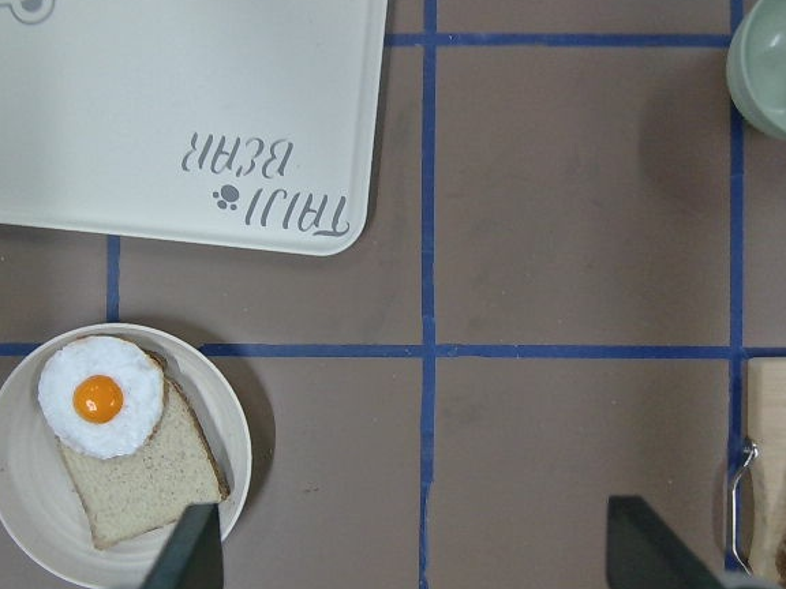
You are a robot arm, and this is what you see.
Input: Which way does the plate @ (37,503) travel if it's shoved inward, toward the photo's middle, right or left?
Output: Right.
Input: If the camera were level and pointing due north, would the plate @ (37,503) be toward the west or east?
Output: West.
